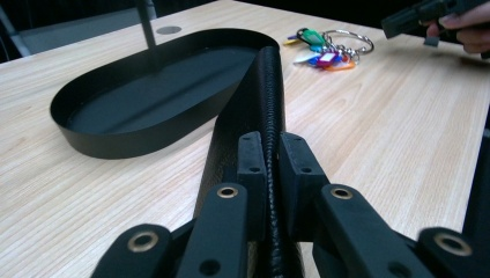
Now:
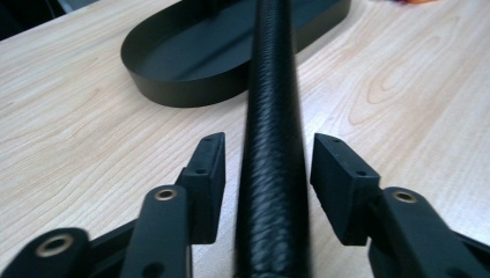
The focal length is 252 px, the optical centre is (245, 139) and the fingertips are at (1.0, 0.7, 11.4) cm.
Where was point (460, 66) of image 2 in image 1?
[358, 125]
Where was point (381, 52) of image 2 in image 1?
[298, 111]
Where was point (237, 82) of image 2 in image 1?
[166, 135]
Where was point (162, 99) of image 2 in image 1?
[88, 150]
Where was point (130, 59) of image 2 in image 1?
[59, 112]
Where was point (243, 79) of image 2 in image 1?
[172, 132]
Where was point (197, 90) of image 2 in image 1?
[124, 143]
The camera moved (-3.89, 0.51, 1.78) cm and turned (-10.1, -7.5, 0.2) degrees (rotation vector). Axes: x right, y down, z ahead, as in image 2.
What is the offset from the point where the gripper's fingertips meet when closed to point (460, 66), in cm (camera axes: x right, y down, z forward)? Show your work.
Same point in image 1: (358, 125)
Lens distortion: small
With the camera's turn undone = (358, 125) rotated by (10.1, 7.5, -0.2) degrees = (404, 76)
Disparity in x = 404 - 460 = -56 px
Pixels from centre = 404 - 245 = 159 px
Depth = (focal length * move right - pixels from centre * move ahead) / disparity = (252 * (-3.89) - 159 * 1.78) / (-56) = (-980.28 - 283.02) / (-56) = -1263.3 / (-56) = 22.6 cm
Right of the camera ~ 19.6 cm
Down from the camera ~ -6.6 cm
From the fingertips = (right, down, depth) - fingertips = (19.6, -6.6, 22.6) - (1.0, 0.7, 11.4) = (18.6, -7.3, 11.2) cm
Would closing now pinch that exact spot? no
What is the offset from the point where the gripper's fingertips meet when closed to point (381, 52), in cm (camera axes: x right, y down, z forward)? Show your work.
Same point in image 1: (298, 111)
Lens distortion: small
With the camera's turn undone = (298, 111) rotated by (10.1, 7.5, -0.2) degrees = (336, 62)
Disparity in x = 336 - 381 = -45 px
Pixels from centre = 336 - 245 = 91 px
Depth = (focal length * move right - pixels from centre * move ahead) / disparity = (252 * (-3.89) - 91 * 1.78) / (-45) = (-980.28 - 161.98) / (-45) = -1142.26 / (-45) = 25.4 cm
Right of the camera ~ 14.0 cm
Down from the camera ~ -8.8 cm
From the fingertips = (right, down, depth) - fingertips = (14.0, -8.8, 25.4) - (1.0, 0.7, 11.4) = (13.0, -9.5, 14.0) cm
Would closing now pinch that exact spot? no
